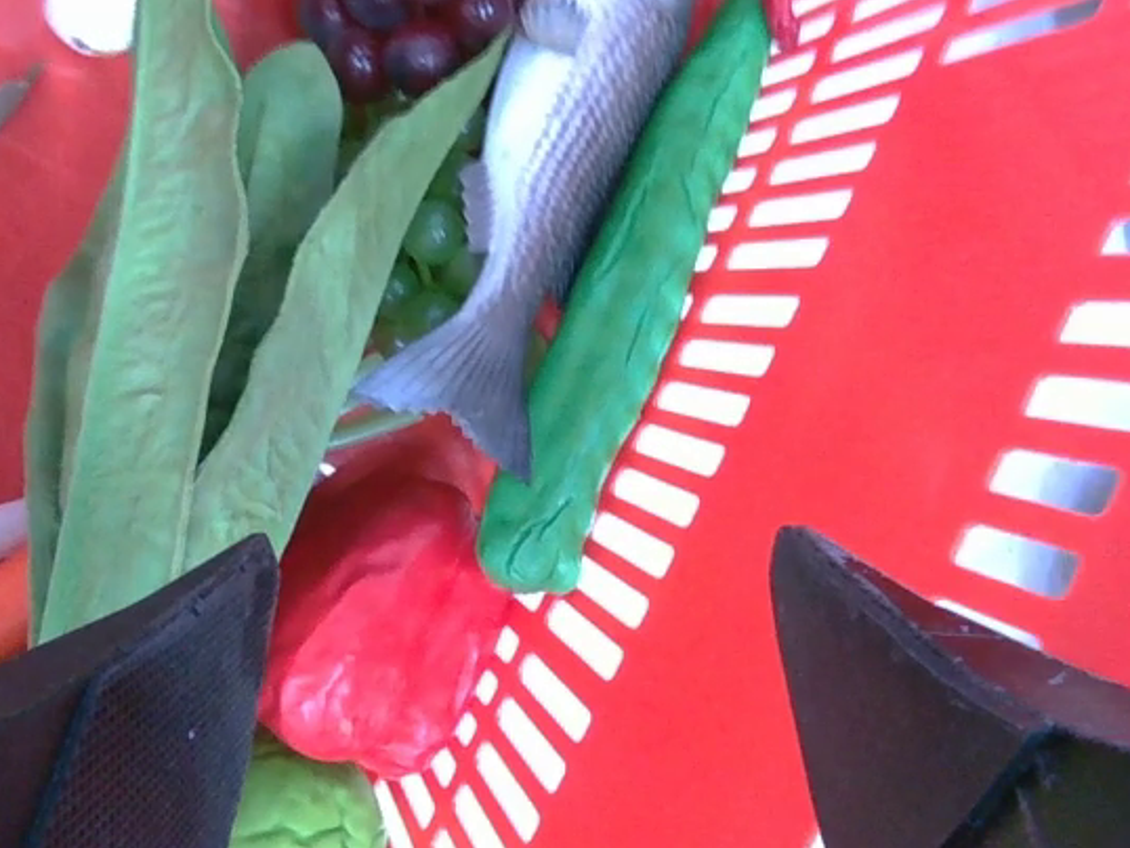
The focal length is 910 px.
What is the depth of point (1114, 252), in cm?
17.1
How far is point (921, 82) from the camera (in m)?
0.239
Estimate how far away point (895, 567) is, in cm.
18.1
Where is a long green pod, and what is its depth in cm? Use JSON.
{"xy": [622, 311], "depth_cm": 27.3}
